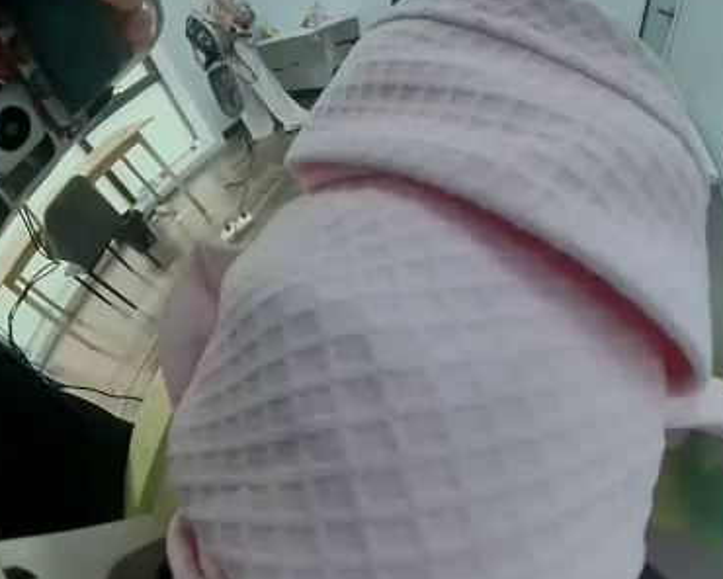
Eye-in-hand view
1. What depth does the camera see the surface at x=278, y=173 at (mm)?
The camera is 2164 mm from the surface at x=278, y=173.
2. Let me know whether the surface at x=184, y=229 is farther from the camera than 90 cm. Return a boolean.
true
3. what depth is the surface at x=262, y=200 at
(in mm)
1982 mm.
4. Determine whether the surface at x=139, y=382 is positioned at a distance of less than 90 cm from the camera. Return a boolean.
false
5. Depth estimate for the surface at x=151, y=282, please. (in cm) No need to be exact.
Looks like 180 cm.
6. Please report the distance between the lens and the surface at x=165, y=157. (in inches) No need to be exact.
Somewhere near 103 in.
